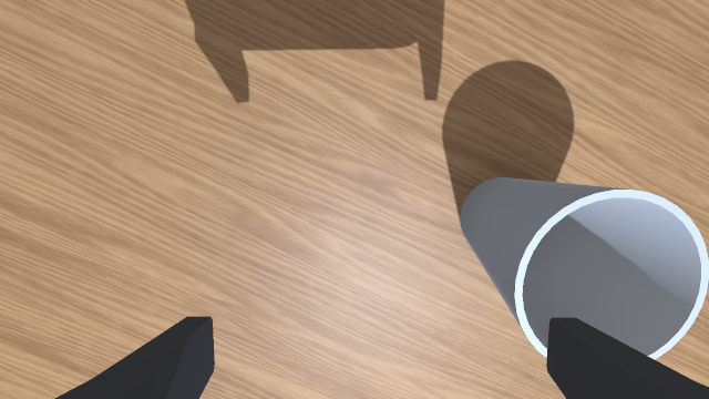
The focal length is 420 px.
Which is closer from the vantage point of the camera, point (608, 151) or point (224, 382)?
point (608, 151)

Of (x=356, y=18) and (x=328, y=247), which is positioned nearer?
(x=356, y=18)

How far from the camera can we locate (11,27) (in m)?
0.242

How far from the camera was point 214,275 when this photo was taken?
27.3 cm

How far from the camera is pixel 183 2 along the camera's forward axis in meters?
0.242

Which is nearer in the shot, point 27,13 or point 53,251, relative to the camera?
point 27,13

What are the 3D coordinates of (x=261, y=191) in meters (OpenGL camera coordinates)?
(-0.058, 0.005, -0.264)

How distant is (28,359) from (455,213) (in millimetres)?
301

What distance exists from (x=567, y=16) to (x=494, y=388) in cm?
24.8

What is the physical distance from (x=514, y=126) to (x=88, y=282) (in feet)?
0.953

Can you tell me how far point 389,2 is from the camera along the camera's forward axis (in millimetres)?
245

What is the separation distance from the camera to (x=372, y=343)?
0.935 feet

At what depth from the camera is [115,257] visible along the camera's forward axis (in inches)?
10.60

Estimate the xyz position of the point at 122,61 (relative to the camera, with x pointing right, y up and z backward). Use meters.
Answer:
(-0.137, 0.082, -0.247)

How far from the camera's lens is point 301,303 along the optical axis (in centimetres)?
27.8

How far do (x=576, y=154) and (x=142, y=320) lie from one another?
0.991ft

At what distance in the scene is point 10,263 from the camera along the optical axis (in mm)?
268
